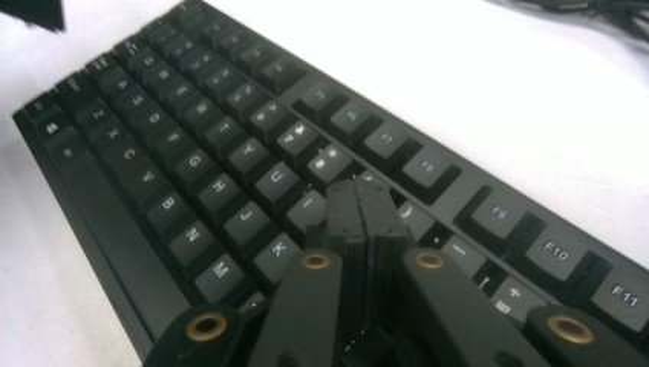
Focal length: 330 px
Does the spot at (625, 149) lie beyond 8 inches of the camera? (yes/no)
no
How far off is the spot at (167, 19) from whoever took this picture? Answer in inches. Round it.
8 inches
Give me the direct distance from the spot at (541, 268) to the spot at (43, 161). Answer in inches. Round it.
8 inches
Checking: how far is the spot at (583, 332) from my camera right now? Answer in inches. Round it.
2 inches
